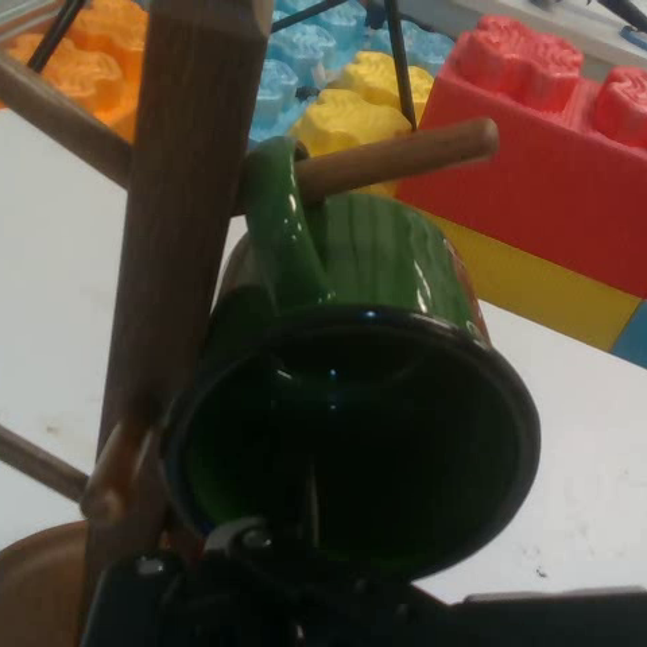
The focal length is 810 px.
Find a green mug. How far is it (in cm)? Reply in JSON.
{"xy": [353, 378], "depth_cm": 25.8}
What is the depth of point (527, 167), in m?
0.851
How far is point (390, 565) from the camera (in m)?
0.213
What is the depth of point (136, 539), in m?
0.257
